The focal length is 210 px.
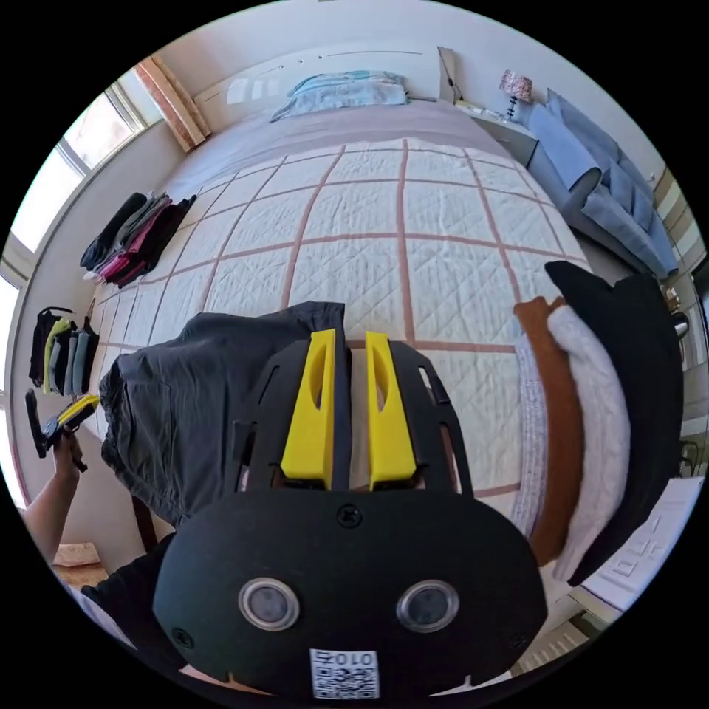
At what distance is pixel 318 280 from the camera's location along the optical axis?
343 millimetres

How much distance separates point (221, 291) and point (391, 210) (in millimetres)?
400

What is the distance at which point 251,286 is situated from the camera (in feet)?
1.19

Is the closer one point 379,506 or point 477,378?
point 379,506

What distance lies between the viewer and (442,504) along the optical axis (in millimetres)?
46

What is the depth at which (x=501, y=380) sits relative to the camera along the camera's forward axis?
267 millimetres

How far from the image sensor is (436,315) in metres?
0.30

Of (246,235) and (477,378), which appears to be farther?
(246,235)

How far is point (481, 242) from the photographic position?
0.32 m

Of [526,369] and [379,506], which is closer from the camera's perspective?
[379,506]

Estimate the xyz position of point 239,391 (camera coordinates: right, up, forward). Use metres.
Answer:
(-0.179, -0.047, 0.291)

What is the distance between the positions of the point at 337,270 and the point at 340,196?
23.8 cm

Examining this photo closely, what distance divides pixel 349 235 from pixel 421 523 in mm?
429

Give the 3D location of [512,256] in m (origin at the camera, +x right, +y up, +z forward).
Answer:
(0.315, 0.209, 0.306)

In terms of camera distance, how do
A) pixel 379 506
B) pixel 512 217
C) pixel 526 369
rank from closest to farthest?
pixel 379 506, pixel 526 369, pixel 512 217

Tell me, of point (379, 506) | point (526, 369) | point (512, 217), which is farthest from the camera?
point (512, 217)

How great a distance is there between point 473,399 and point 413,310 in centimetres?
16.3

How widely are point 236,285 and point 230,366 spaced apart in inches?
7.28

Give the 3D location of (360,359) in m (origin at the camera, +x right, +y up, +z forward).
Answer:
(0.009, 0.004, 0.300)

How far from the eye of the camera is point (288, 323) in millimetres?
312

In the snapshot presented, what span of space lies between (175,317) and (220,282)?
153 millimetres

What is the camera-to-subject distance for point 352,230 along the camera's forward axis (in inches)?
14.20

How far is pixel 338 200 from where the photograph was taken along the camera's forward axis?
1.284 feet
